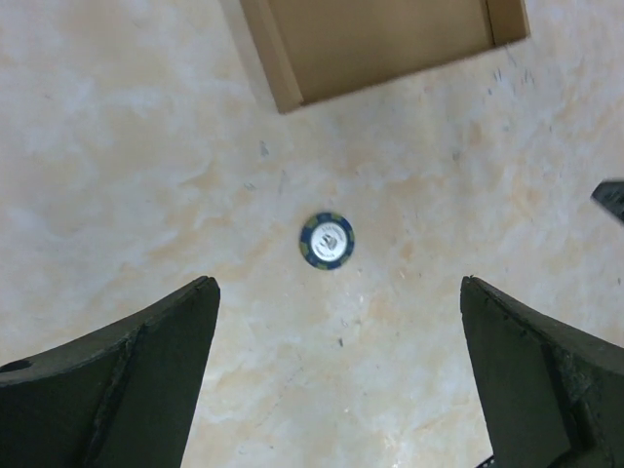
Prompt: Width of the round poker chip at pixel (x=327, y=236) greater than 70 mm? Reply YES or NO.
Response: NO

